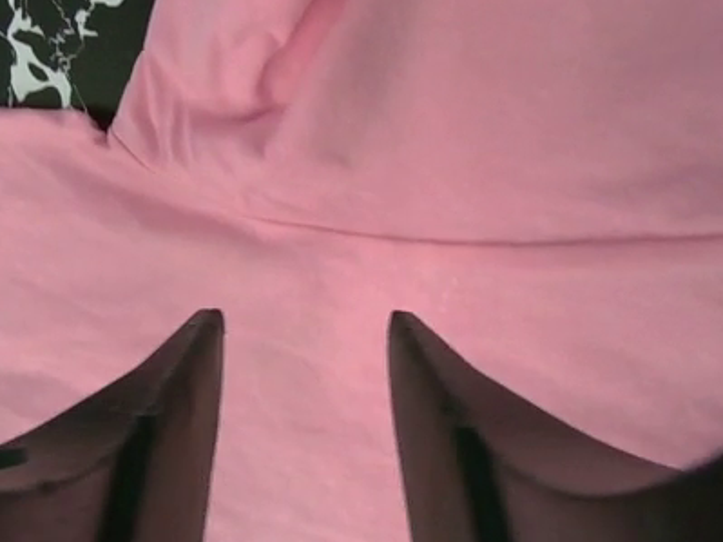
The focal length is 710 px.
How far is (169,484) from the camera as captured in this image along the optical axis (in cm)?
8.9

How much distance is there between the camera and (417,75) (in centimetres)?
20.6

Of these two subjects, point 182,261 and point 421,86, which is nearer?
point 421,86

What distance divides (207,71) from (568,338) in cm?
13.9

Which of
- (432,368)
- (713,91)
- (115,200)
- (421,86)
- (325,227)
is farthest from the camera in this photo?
(115,200)

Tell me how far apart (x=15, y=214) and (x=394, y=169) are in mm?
158

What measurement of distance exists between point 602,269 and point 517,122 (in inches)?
1.94

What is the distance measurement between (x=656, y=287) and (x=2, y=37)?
236mm

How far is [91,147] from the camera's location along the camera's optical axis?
0.821ft

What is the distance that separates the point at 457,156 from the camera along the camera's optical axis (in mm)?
211

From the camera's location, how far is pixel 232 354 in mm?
263

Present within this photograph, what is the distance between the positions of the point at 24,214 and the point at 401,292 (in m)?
0.154

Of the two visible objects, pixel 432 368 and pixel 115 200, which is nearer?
pixel 432 368

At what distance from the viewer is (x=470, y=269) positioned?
0.223 metres

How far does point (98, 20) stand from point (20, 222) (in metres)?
0.091

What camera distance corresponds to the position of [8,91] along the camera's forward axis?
0.834 ft

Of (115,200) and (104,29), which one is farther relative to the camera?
(115,200)

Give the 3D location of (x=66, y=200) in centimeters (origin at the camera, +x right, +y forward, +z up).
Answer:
(-11.3, 26.3, 2.7)

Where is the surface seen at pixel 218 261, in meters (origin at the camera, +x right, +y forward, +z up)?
(-0.051, 0.251, 0.003)

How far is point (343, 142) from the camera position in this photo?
220 millimetres

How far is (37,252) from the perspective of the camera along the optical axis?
0.277 m

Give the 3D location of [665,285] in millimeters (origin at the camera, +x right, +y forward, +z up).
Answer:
(85, 206, -4)

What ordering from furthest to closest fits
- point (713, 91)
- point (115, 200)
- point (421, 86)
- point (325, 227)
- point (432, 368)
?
point (115, 200) → point (325, 227) → point (421, 86) → point (713, 91) → point (432, 368)
